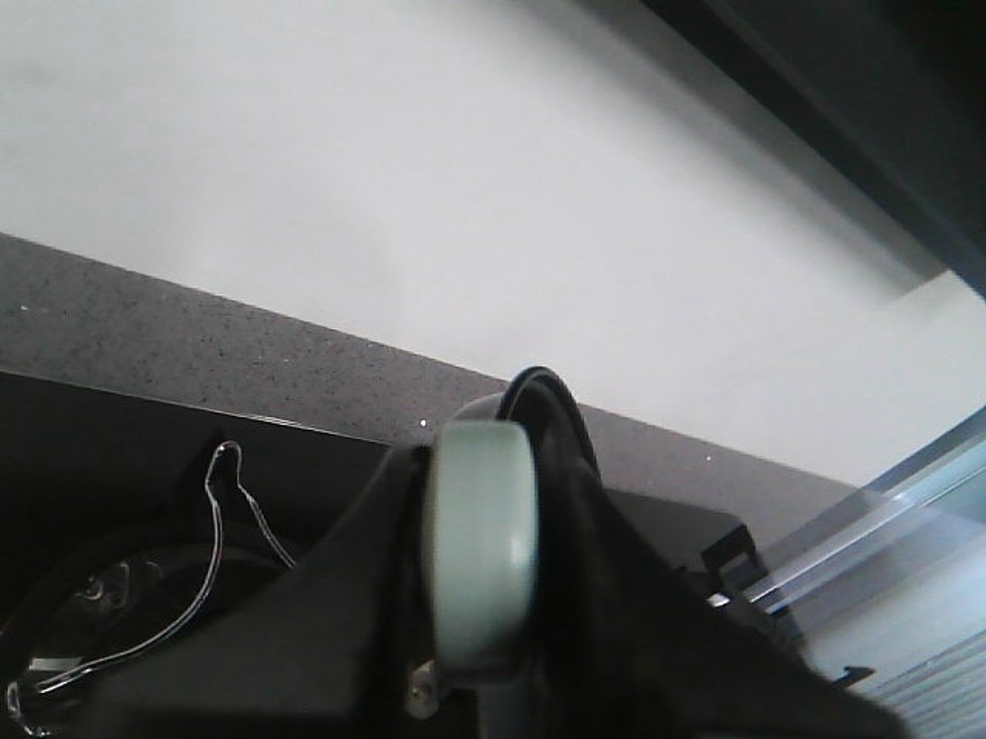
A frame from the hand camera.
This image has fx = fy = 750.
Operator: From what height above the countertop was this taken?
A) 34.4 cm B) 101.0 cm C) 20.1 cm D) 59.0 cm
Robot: A
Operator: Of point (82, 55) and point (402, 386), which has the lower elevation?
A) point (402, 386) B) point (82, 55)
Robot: A
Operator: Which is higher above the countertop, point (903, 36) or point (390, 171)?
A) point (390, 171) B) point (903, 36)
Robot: B
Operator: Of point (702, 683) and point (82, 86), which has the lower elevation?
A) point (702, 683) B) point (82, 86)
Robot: B
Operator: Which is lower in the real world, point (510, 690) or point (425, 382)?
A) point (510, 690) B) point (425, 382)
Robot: B
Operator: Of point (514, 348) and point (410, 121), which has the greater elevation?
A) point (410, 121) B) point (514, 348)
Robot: A
